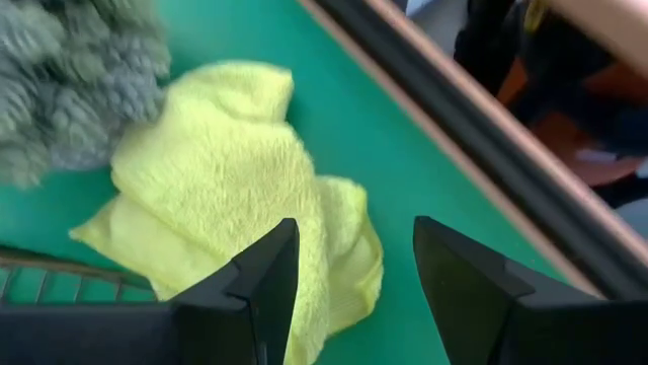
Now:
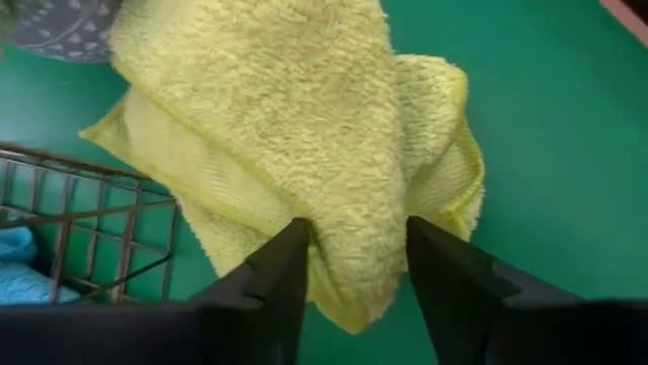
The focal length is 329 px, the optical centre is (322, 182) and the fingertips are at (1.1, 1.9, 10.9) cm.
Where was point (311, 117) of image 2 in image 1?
[265, 223]
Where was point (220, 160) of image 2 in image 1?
[196, 255]
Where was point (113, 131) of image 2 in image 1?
[98, 230]
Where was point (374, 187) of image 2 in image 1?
[310, 269]
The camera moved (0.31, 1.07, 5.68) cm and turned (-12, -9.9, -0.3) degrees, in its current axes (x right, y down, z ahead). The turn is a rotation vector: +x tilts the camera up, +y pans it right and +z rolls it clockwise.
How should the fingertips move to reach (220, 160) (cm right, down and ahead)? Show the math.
Same point in image 1: (196, 255)
Lens distortion: small
With the camera's turn undone = (196, 255) rotated by (12, 9.9, 0.3) degrees = (260, 183)
Shift in x = 260 − 220 = 40 px
Pixels from centre = 260 − 322 = -62 px
Depth = (focal length × move right − pixels from centre × move ahead) ÷ shift = (329 × 0.31 − (-62) × 5.68) ÷ 40 = (101.99 − (-352.16)) ÷ 40 = 454.15 ÷ 40 = 11.4 cm
Right of the camera = (x − centre x) × depth ÷ focal length = (220 − 322) × 11.4 ÷ 329 = -3.5 cm
Down from the camera = (y − centre y) × depth ÷ focal length = (160 − 182) × 11.4 ÷ 329 = -0.8 cm
From the fingertips = (right, down, depth) − fingertips = (-3.5, -0.8, 11.4) − (1.1, 1.9, 10.9) = (-4.6, -2.7, 0.5) cm
Between the fingers? no
